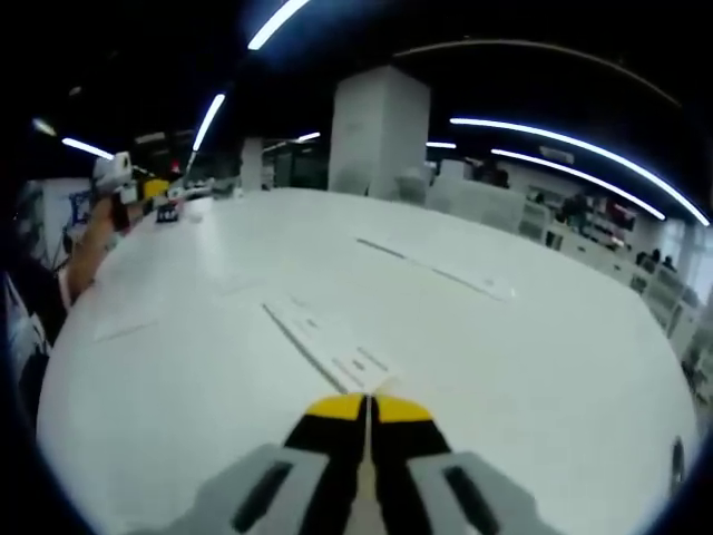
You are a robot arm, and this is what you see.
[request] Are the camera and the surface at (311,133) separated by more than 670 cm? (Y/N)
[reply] N.
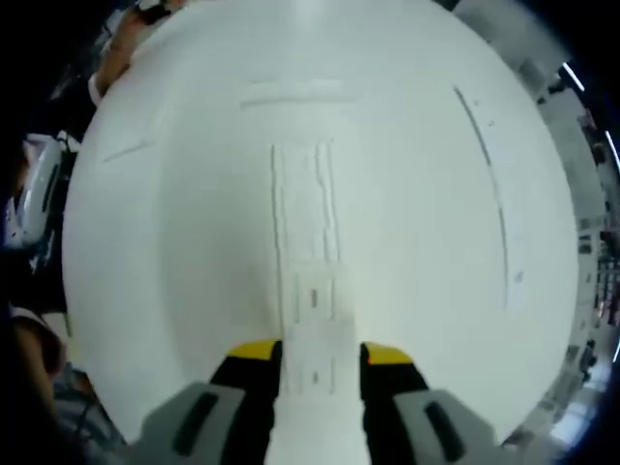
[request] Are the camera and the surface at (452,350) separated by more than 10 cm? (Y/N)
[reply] Y.
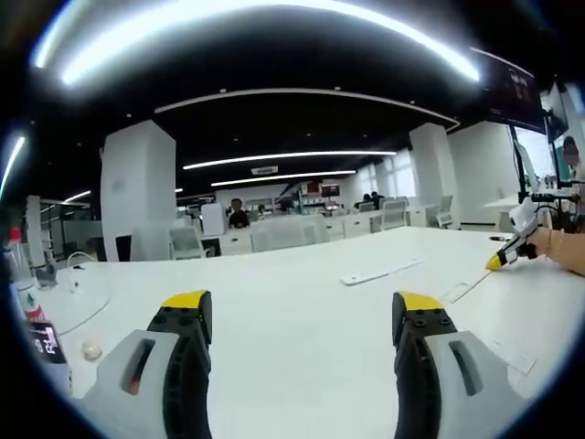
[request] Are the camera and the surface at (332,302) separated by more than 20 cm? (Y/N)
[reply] Y.
